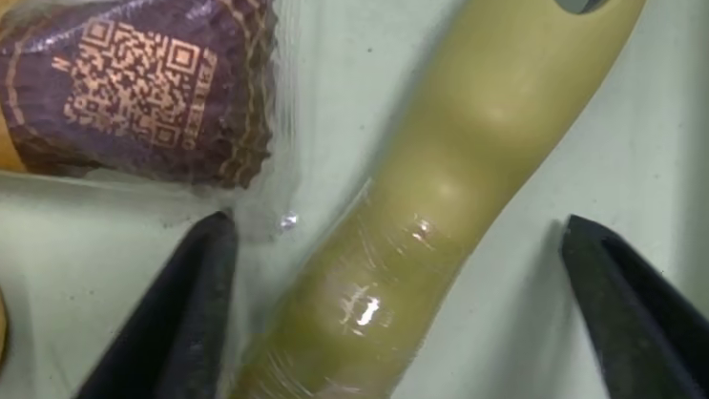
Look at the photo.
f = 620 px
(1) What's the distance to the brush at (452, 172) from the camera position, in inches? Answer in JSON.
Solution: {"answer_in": 3.9}
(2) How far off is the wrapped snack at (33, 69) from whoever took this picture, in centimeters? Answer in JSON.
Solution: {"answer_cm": 9.4}
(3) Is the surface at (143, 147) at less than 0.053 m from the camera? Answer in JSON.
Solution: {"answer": false}
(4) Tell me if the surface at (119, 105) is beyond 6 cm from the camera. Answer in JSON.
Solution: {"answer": true}
